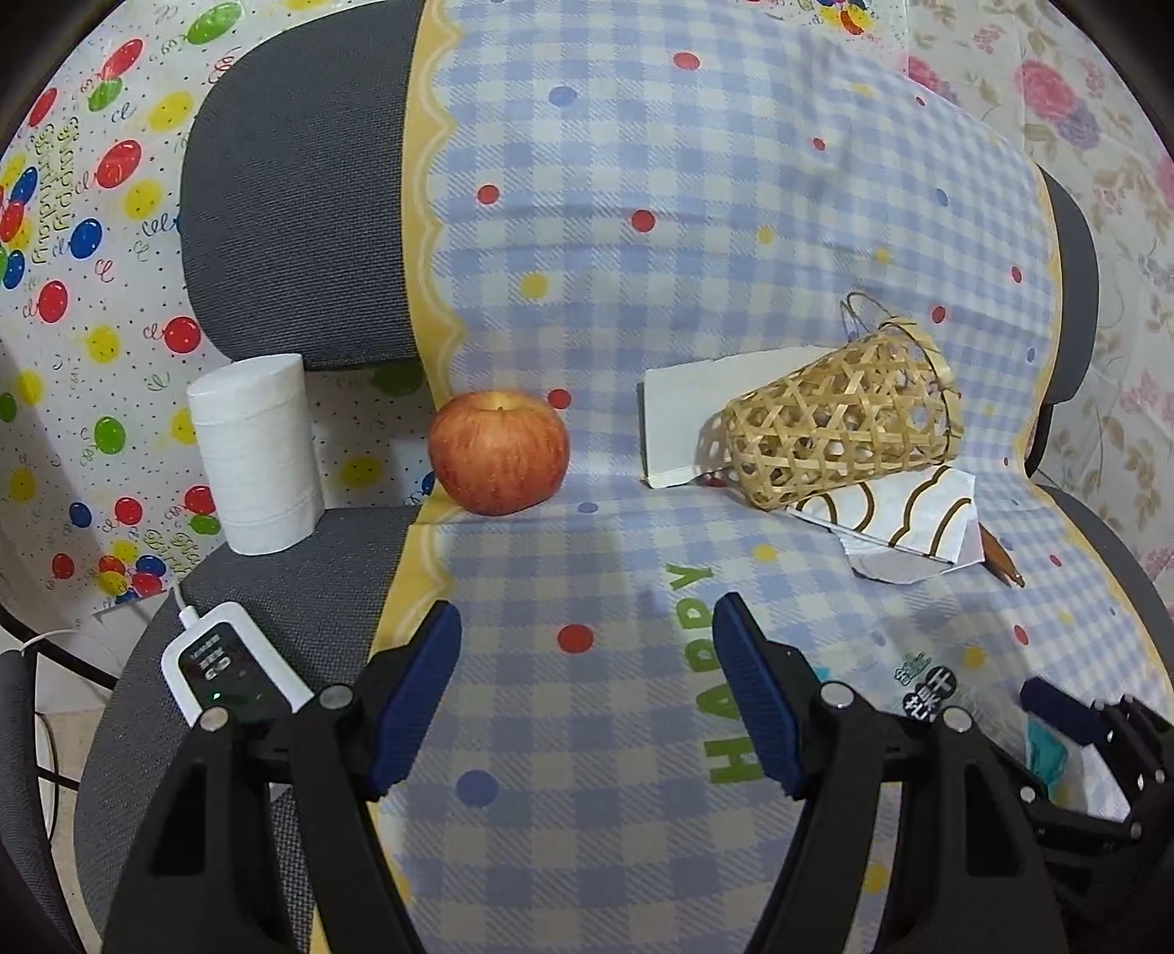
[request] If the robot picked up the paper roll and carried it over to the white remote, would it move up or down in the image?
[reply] down
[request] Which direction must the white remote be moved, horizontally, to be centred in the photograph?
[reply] right
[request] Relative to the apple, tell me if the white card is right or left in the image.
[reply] right
